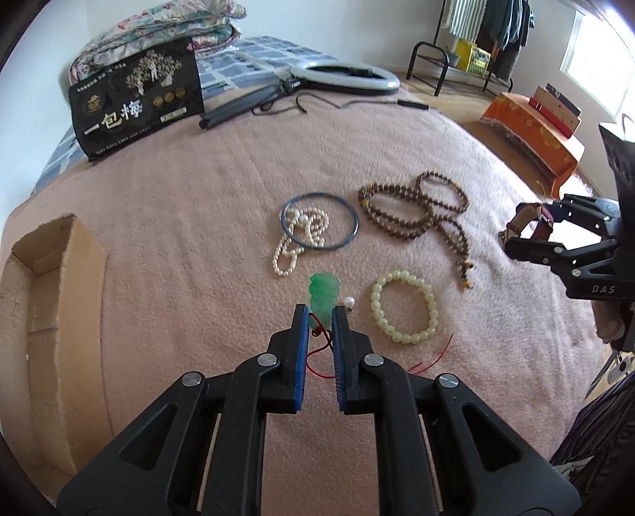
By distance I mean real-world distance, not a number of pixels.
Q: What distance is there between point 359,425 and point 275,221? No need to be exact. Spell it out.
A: eighteen centimetres
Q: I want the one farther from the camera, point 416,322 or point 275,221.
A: point 275,221
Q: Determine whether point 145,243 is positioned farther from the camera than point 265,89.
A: no
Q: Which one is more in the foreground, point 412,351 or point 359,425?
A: point 359,425
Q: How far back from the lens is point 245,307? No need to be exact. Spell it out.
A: seventeen centimetres
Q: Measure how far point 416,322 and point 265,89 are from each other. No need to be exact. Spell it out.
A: forty-one centimetres
